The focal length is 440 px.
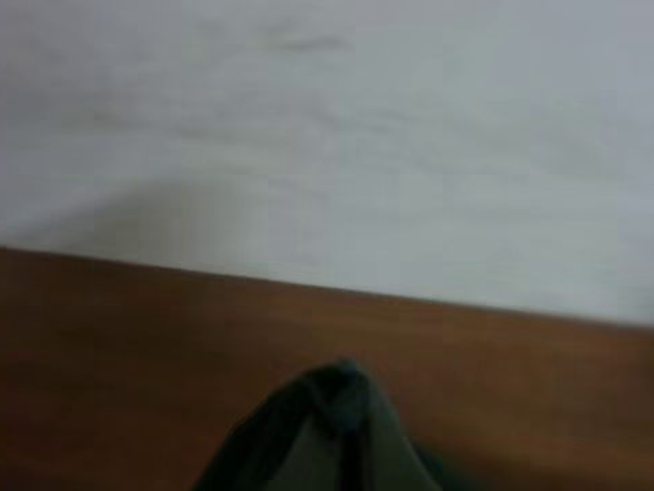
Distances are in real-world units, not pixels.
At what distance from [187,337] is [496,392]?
0.662 feet

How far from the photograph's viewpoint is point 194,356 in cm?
28.8

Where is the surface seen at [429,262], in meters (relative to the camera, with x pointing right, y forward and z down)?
(0.067, 0.283, 0.011)

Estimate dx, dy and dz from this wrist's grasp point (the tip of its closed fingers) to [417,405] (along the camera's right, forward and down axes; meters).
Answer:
(0.049, 0.166, 0.062)

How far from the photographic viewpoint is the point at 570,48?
0.600 feet

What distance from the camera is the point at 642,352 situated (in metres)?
0.283

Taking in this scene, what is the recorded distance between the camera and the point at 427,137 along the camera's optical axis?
0.738 ft

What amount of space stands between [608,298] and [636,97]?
0.135 metres

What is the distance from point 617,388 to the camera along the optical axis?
0.267 metres

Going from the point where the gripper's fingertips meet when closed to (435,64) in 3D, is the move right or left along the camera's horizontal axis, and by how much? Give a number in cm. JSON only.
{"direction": "right", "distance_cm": 4.4}

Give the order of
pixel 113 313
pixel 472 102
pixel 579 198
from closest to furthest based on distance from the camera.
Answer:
1. pixel 472 102
2. pixel 579 198
3. pixel 113 313

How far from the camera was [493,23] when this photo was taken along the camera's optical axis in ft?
0.603

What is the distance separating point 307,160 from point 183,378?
153 millimetres

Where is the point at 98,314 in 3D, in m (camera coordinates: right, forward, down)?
(-0.156, 0.313, 0.047)

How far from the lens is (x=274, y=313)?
1.029 ft

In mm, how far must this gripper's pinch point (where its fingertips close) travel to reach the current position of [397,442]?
30

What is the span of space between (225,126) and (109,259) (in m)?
0.166

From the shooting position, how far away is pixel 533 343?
11.45 inches

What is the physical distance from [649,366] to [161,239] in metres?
0.344

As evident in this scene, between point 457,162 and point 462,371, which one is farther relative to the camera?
point 462,371

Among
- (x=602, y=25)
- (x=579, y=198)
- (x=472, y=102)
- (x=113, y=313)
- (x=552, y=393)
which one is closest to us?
(x=602, y=25)

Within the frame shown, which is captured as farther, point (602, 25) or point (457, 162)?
point (457, 162)

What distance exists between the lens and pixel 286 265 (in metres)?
0.311

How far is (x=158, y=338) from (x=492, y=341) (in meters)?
0.222

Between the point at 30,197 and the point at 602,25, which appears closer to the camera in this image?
the point at 602,25

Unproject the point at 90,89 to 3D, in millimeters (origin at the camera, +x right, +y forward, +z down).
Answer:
(-129, 249, -85)

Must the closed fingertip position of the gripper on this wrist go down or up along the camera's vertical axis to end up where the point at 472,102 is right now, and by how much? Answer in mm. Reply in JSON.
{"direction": "up", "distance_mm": 102}
